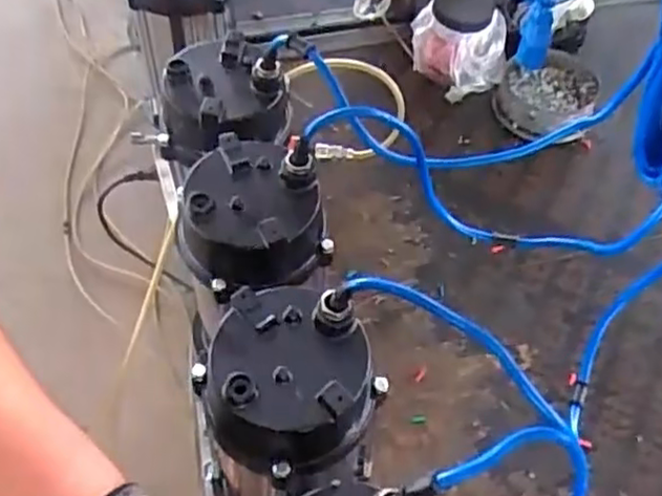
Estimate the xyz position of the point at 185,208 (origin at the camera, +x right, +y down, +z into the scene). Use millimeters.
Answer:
(-116, -32, 569)

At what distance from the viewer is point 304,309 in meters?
0.510

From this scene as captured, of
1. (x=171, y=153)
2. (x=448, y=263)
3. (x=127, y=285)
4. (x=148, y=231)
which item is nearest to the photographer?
(x=171, y=153)

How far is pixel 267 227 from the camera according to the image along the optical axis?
0.548 m

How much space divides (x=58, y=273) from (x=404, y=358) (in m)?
1.264

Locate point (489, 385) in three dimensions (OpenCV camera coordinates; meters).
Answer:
(0.169, 0.146, 0.750)

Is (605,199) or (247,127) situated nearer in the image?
(247,127)

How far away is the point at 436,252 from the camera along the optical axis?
2.769 feet

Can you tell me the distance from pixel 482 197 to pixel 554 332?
20.5 centimetres

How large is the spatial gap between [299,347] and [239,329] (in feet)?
0.144

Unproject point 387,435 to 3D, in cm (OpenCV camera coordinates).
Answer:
(5.8, 19.1, 72.7)

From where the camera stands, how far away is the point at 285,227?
0.545 meters

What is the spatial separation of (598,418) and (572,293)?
0.155m

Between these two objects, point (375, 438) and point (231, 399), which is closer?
point (231, 399)

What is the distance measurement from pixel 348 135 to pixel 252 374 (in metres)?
0.532

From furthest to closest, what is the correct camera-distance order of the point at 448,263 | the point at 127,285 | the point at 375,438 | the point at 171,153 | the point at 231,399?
the point at 127,285 > the point at 448,263 > the point at 375,438 > the point at 171,153 > the point at 231,399

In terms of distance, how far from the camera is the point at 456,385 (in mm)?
750

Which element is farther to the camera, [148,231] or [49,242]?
[49,242]

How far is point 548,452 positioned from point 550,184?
1.185 ft

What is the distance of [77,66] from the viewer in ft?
6.811

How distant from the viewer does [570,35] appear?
1.000m

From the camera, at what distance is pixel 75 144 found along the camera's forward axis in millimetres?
1903

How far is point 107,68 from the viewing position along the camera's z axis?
82.57 inches
